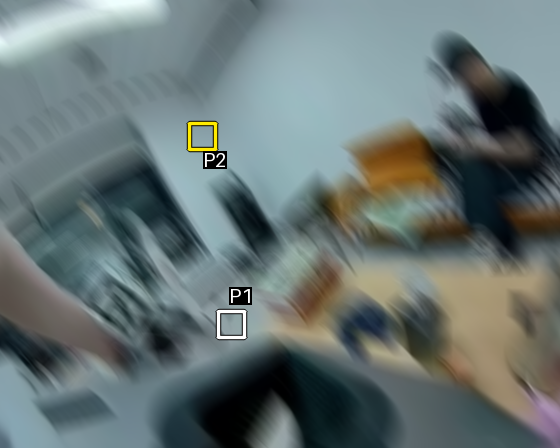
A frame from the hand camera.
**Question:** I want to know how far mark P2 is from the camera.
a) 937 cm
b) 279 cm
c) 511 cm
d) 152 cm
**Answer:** b

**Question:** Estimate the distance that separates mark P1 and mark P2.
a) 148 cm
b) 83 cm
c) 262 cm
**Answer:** c

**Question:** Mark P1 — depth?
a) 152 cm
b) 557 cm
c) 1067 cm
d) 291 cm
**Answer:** a

